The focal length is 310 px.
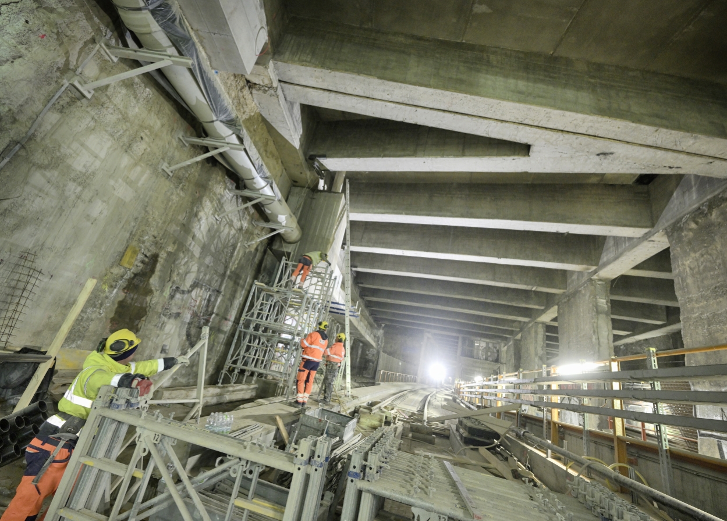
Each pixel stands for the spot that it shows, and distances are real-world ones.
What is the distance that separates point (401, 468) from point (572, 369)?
5.49 metres

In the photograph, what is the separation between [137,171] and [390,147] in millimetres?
4964

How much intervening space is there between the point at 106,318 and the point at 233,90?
432cm

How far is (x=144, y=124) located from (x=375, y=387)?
1609 centimetres

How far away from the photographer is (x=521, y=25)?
4840 millimetres

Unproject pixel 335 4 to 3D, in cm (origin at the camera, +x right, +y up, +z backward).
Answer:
(-47, 433, -520)

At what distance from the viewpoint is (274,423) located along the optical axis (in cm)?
511

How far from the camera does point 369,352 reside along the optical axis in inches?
1029

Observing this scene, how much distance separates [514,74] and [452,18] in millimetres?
1348

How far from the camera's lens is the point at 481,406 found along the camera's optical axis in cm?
1326

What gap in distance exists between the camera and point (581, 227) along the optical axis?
7.55 metres

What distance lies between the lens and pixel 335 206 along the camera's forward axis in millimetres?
9227

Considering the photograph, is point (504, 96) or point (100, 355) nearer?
point (100, 355)

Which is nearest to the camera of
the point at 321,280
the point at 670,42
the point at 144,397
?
the point at 144,397

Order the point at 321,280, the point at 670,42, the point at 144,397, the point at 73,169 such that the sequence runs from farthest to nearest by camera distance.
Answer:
the point at 321,280
the point at 670,42
the point at 73,169
the point at 144,397

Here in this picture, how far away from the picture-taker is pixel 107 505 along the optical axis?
8.99 ft

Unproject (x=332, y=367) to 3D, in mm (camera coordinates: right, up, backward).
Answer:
(-799, -2728, -7812)

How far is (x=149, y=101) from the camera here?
4672 millimetres

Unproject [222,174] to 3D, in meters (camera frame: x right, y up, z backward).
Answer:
(-3.06, 1.87, -6.68)

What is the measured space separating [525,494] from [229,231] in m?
7.00

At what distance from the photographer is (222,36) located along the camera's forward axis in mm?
4238

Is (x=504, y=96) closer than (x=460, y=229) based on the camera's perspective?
Yes
